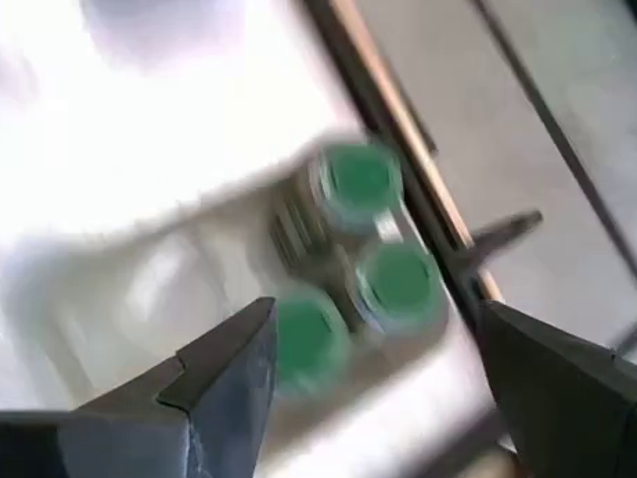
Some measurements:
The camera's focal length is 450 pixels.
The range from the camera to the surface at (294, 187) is 9.7 inches.
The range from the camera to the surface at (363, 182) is 8.5 inches.
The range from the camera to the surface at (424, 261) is 8.5 inches.
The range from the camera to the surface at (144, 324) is 10.7 inches.
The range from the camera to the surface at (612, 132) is 68.2 inches.
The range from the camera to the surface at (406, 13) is 60.9 inches.
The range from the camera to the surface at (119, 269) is 10.8 inches.
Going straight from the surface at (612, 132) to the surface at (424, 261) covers 76.3 inches.
